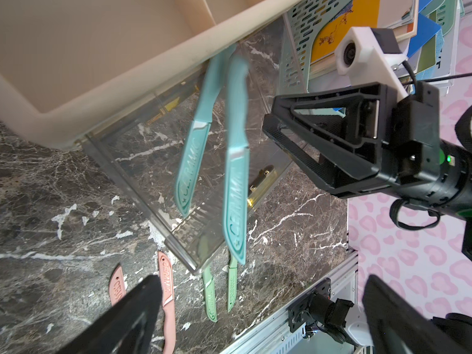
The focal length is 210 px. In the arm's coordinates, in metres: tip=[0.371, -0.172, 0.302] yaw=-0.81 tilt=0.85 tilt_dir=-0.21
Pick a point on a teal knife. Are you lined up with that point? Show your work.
Teal knife: pixel (193, 149)
Going straight down, the gripper lands at: (128, 201)
Offset right in the picture ≈ 0.021 m
Offset up in the picture ≈ 0.064 m
Picture right, in the arm's axes = (cos(yaw), sin(yaw)) = (cos(-0.81), sin(-0.81)) = (0.689, -0.724)
Picture up, in the arm's axes = (-sin(yaw), cos(yaw)) = (0.724, 0.689)
Move = offset right × picture right + offset up × picture up = 0.021 × (0.689, -0.724) + 0.064 × (0.724, 0.689) = (0.061, 0.029) m
New position = tip + move = (0.371, -0.172) + (0.061, 0.029) = (0.432, -0.143) m
Distance to move = √(0.061² + 0.029²) = 0.068 m
Lined up (within 0.02 m)? 0.068 ≥ 0.02, so no
